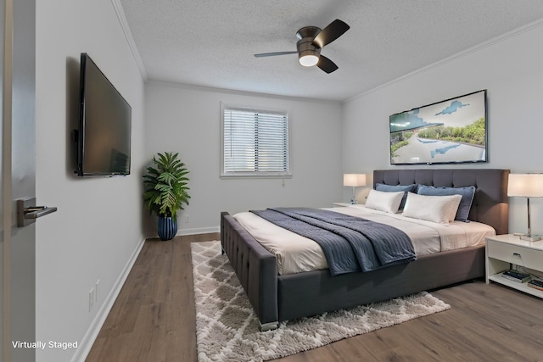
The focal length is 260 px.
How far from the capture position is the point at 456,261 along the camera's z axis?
255 centimetres

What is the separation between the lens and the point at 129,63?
307 cm

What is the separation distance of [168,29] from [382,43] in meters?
2.48

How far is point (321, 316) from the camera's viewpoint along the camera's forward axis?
79.8 inches

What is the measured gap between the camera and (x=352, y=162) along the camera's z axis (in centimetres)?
545

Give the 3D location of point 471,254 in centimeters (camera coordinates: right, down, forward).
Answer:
(204, 75, 263)

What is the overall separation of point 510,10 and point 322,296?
10.4 feet

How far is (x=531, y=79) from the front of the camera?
2.69 metres

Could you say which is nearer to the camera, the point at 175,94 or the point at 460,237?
the point at 460,237

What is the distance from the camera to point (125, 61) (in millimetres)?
2889

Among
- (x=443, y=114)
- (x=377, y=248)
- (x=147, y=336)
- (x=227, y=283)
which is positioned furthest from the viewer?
(x=443, y=114)

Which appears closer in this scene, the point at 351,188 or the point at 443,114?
the point at 443,114

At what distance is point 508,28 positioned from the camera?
2748 millimetres

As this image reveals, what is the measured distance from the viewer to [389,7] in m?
2.43

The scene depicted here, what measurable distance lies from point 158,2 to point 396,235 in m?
3.05

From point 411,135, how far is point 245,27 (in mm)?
2879

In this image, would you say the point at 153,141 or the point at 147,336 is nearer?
the point at 147,336

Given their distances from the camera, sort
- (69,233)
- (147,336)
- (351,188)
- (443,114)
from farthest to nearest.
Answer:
(351,188) → (443,114) → (147,336) → (69,233)

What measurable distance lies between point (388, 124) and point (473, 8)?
6.99ft

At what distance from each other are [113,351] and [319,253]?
1520 millimetres

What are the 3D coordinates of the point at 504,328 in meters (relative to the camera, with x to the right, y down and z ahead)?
(1.71, 1.08, 1.89)

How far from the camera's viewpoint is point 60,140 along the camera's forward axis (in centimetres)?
135

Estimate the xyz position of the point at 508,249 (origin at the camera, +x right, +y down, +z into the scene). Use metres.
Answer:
(2.28, 0.66, 2.48)
